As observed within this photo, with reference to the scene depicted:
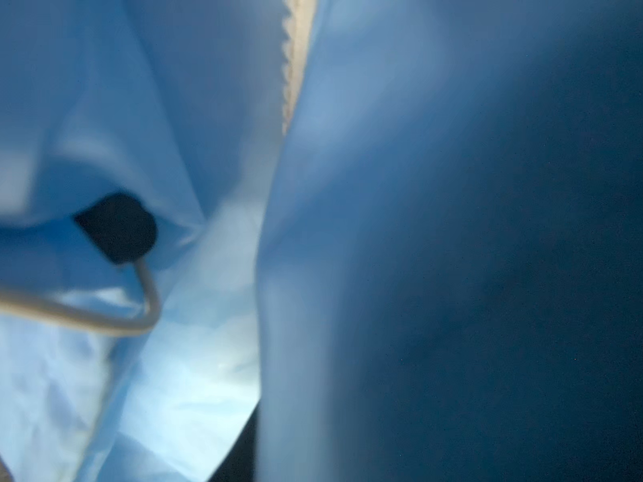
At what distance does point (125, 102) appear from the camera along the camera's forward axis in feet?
0.175

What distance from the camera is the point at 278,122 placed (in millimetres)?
61

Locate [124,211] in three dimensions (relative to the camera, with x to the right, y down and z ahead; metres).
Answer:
(-0.044, -0.006, 0.061)

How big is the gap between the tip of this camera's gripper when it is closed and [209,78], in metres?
0.092

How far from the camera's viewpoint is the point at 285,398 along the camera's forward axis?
0.066m

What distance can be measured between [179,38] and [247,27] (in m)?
0.014

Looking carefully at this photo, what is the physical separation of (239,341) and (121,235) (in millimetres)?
55

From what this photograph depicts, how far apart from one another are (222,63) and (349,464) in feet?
0.258

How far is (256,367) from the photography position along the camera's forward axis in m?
0.106

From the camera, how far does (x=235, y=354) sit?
0.343 ft

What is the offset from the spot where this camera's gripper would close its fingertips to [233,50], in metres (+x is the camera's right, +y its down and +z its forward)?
(-0.018, -0.084, -0.042)

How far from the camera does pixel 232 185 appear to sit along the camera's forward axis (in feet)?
0.228

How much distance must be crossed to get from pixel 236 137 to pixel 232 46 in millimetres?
17

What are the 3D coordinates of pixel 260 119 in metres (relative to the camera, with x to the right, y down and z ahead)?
(-0.014, -0.026, 0.061)

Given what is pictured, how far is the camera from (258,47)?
0.053 m

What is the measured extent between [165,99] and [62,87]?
0.63 inches

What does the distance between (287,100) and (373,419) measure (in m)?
0.063

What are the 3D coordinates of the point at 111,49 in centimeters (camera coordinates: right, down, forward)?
(-3.9, -3.4, 5.0)

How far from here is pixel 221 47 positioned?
54mm

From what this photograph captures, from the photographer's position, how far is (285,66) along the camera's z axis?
0.178 ft
